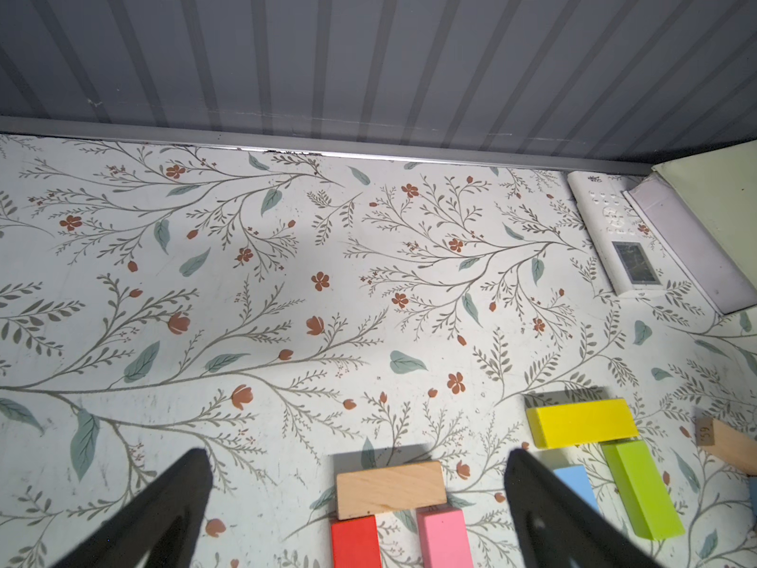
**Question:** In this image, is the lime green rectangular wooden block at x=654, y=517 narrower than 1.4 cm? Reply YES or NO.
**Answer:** NO

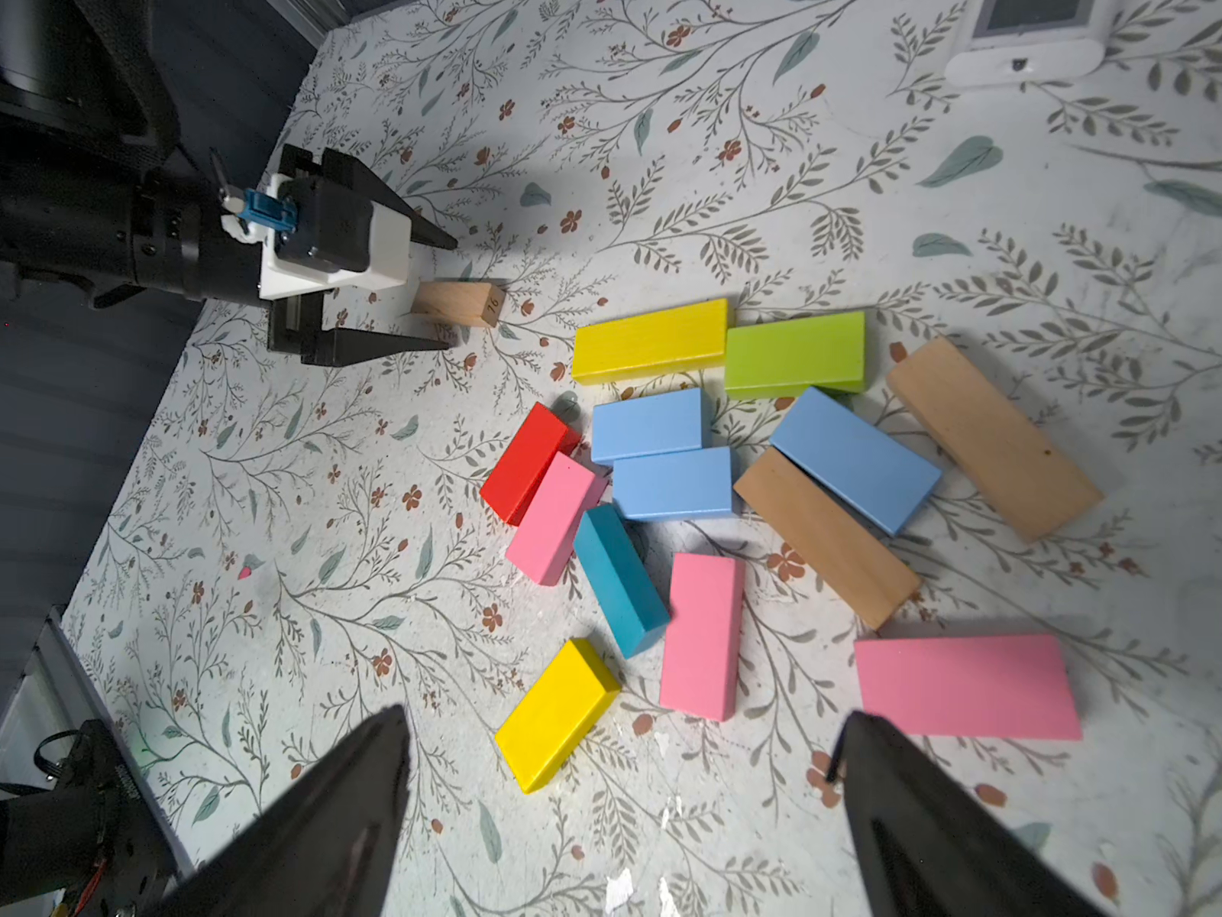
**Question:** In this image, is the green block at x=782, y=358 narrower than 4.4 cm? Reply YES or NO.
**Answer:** YES

